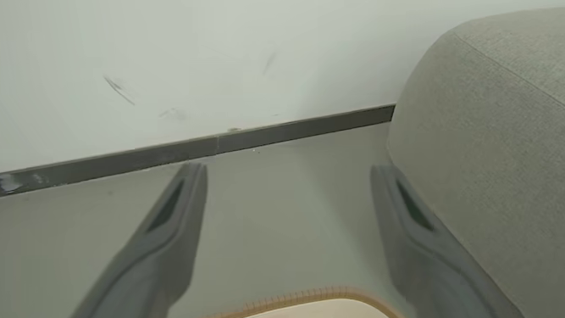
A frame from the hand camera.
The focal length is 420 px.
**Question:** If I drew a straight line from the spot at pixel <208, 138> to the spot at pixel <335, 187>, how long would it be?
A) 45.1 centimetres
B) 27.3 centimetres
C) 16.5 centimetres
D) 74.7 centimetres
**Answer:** B

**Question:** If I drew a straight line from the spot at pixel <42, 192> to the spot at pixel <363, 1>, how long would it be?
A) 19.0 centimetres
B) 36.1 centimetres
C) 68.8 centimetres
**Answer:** C

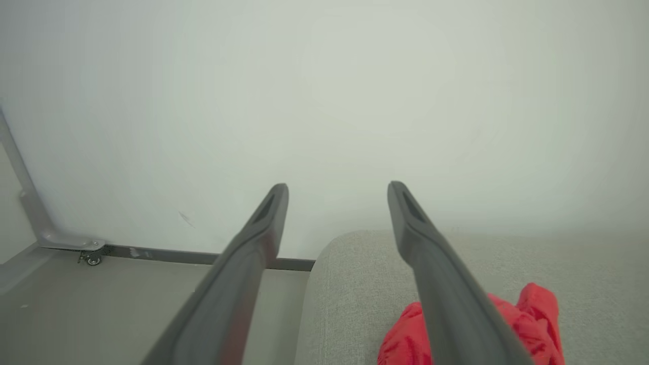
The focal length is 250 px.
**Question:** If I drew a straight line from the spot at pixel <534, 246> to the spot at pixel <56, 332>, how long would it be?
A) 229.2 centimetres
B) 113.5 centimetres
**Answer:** B

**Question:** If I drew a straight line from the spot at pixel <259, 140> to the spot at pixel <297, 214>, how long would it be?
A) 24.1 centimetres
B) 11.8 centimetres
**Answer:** A

